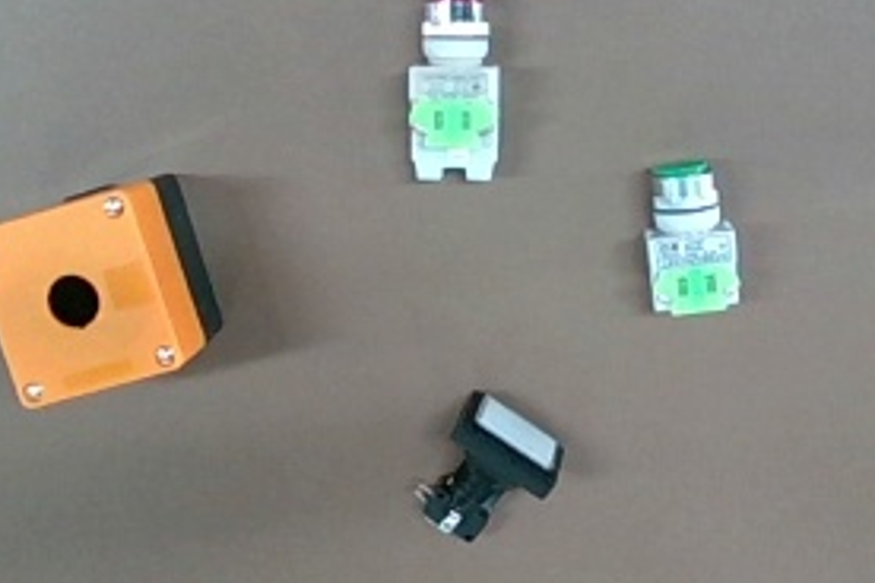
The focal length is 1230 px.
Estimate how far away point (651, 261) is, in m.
0.525
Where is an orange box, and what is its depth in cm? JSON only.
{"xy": [96, 286], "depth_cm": 49.2}
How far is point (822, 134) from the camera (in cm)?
54.1
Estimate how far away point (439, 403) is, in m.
0.563
